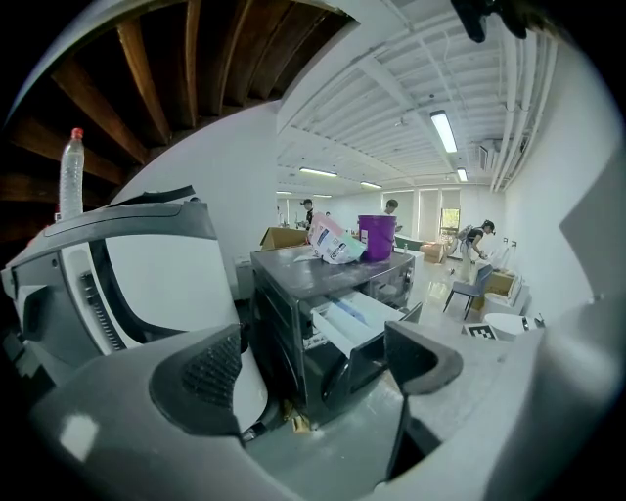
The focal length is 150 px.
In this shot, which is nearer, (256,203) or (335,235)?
(335,235)

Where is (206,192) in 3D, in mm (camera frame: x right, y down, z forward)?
(-1006, -557, 1166)

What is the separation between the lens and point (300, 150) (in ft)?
9.26

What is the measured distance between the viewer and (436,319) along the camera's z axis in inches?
59.13

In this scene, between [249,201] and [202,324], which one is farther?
[249,201]

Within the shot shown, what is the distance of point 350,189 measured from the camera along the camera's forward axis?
4.82 meters

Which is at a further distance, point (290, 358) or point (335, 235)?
point (335, 235)

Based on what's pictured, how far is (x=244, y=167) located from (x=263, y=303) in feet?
4.71

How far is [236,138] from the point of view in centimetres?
118.5

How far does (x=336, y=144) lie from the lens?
256.2 cm

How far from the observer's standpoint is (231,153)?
47.50 inches

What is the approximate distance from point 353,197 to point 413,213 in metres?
2.19

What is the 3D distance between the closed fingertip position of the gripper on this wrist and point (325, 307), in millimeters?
231

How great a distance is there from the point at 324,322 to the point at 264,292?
0.965ft

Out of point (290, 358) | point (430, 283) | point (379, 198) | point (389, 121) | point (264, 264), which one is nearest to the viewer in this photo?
point (290, 358)

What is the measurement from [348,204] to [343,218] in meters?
0.54

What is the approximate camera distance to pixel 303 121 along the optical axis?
6.089 feet

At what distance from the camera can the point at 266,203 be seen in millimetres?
1612

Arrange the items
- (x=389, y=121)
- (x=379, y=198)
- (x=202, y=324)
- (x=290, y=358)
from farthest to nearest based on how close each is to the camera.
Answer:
(x=379, y=198) > (x=389, y=121) > (x=290, y=358) > (x=202, y=324)

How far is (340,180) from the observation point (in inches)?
176.29

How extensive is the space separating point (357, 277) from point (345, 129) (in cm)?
274.3

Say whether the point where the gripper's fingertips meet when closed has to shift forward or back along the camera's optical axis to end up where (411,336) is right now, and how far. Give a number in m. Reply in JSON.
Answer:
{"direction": "back", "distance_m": 0.035}

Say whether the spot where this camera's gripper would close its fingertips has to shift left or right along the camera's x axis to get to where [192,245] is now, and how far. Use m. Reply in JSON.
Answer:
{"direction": "left", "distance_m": 0.281}

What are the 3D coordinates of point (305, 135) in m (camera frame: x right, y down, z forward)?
(-0.134, -2.039, 2.211)

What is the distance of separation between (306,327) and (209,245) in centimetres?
31.5

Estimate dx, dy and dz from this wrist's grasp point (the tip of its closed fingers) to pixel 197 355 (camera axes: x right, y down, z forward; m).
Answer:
(-0.066, -0.001, -0.057)

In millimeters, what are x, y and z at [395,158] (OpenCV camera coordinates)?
(1973, -2235, 2928)
